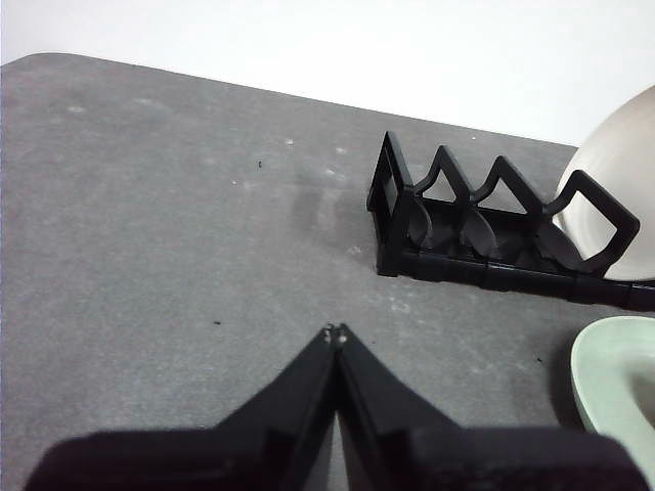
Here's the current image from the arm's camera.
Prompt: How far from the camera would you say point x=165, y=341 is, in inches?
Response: 10.6

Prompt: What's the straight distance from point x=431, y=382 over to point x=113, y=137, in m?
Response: 0.389

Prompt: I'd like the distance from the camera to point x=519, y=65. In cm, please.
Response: 71.3

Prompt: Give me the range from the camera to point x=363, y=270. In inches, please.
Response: 14.5

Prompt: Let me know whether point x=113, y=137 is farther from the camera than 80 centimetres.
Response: No.

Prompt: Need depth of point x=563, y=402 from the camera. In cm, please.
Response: 29.3

